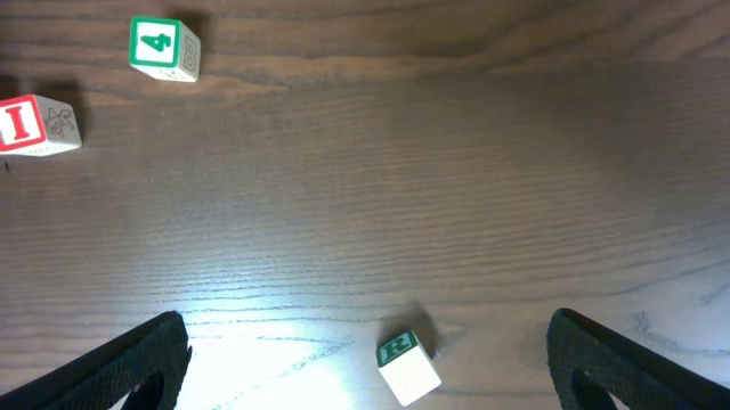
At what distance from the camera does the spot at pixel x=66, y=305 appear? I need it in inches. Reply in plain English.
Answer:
The z-distance from the camera to the spot at pixel x=66, y=305 is 10.1 inches.
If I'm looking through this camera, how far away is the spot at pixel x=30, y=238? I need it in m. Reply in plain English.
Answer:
The spot at pixel x=30, y=238 lies at roughly 0.253 meters from the camera.
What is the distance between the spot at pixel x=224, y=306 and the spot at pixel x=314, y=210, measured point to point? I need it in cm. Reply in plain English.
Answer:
Taking depth into account, the spot at pixel x=224, y=306 and the spot at pixel x=314, y=210 are 9.3 centimeters apart.
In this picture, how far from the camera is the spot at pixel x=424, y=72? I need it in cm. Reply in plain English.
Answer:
The spot at pixel x=424, y=72 sits 25.6 centimeters from the camera.
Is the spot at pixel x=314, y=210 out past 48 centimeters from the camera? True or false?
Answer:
False
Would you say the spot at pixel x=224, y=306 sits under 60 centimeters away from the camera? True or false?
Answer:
True
